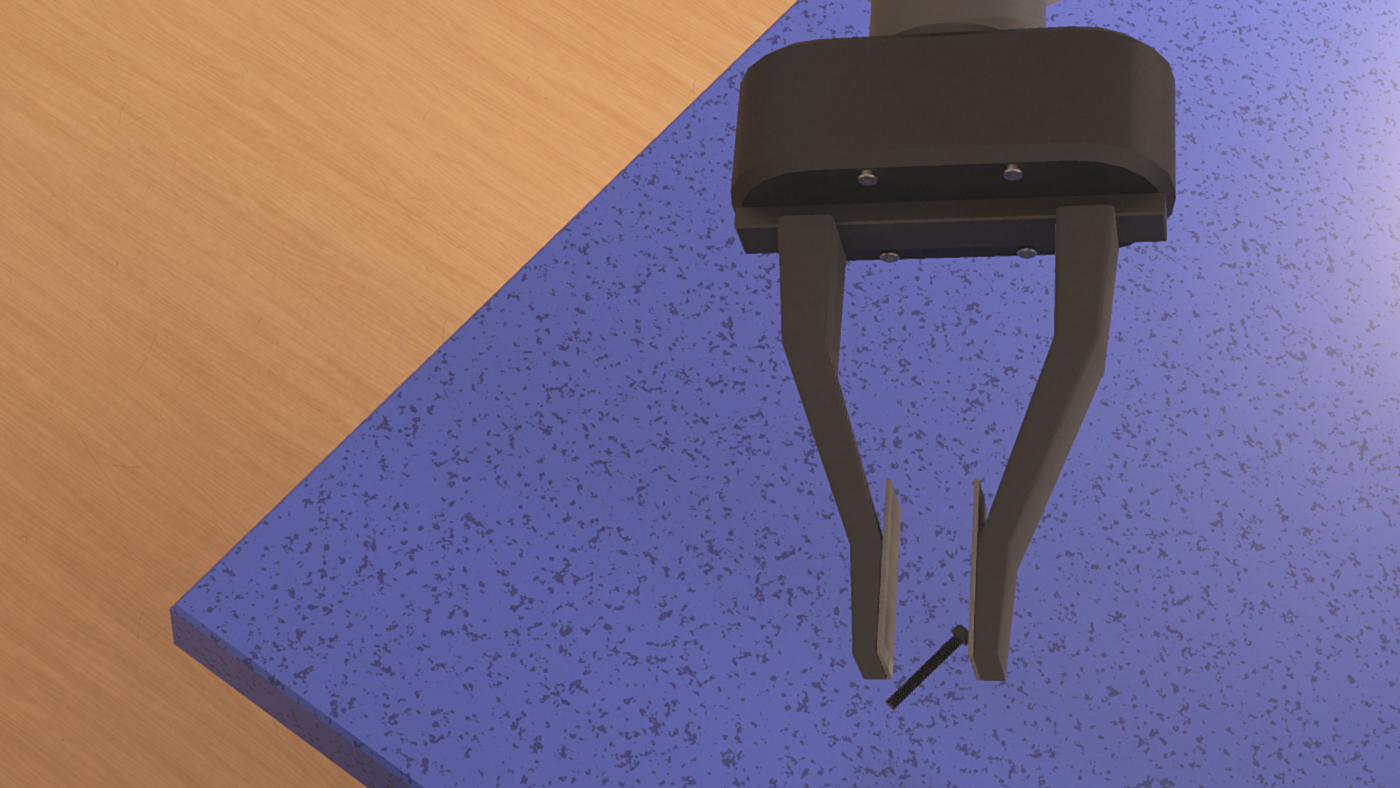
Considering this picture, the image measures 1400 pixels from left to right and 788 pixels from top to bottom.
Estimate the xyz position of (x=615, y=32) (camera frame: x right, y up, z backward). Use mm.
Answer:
(-78, 333, -2131)

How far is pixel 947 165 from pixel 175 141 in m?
1.55

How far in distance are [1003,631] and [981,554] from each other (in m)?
0.02

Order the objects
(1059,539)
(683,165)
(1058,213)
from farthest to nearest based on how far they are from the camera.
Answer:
(683,165) → (1059,539) → (1058,213)

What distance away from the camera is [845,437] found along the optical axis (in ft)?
1.73

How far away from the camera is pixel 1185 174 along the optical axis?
3.279ft

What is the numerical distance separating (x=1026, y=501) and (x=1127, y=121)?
0.306 ft

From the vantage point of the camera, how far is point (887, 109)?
1.784 ft

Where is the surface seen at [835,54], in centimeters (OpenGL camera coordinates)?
(3.2, 8.1, -55.4)

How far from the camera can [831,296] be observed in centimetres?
54.8

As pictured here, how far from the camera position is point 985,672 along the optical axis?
1.668ft

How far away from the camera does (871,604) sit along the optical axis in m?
0.51

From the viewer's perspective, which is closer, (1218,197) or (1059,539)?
(1059,539)

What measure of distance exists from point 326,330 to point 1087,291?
142.7 centimetres

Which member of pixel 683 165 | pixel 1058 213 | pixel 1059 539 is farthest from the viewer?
pixel 683 165

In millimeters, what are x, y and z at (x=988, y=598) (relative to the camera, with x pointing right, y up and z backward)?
(63, -44, -503)

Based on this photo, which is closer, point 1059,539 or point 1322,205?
point 1059,539

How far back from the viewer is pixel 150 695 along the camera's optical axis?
1693mm

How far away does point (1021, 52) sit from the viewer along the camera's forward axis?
1.781ft

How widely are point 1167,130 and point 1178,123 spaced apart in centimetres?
48.7

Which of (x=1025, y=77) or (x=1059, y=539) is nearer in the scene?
(x=1025, y=77)

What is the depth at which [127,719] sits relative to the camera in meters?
1.68

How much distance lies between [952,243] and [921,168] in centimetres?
2.6
